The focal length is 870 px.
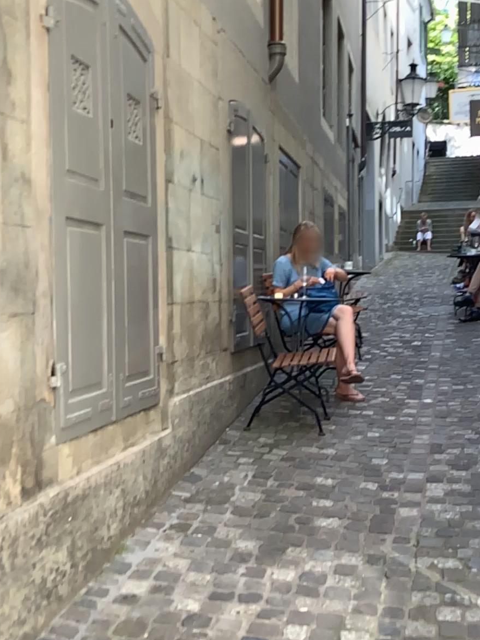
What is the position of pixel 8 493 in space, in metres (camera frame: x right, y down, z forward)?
(-0.68, 0.51, 2.58)

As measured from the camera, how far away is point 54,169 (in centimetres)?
293

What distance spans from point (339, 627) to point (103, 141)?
6.42 feet

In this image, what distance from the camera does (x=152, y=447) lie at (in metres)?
3.83

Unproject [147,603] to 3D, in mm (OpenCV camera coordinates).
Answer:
(-313, 966, 2973)

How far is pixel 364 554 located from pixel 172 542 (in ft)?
2.52

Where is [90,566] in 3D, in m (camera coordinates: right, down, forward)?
(-0.54, 0.90, 3.19)

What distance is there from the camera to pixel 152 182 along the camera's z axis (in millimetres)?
3866

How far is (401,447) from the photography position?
15.8 ft

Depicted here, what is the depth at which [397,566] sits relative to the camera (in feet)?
10.7

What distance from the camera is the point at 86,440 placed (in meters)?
3.18

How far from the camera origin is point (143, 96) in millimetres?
3779

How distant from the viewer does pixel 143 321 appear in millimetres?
3783

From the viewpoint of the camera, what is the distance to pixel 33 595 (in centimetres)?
272
